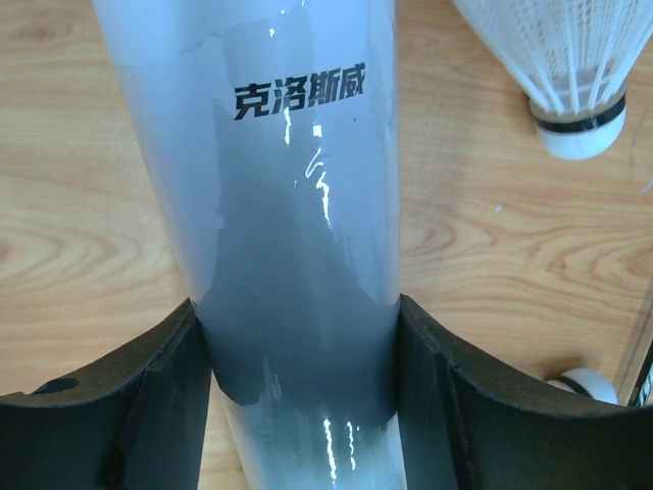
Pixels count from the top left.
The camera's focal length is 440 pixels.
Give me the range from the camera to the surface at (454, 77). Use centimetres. The depth is 15.3 centimetres.
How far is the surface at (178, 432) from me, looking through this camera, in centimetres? It's roughly 9.1 centimetres from the lens.
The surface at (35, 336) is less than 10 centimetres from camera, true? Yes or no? No
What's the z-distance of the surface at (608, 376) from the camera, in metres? Maybe 0.232 metres.
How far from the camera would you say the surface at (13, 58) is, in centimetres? Estimated at 12.9 centimetres.
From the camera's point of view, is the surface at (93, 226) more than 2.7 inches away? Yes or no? Yes
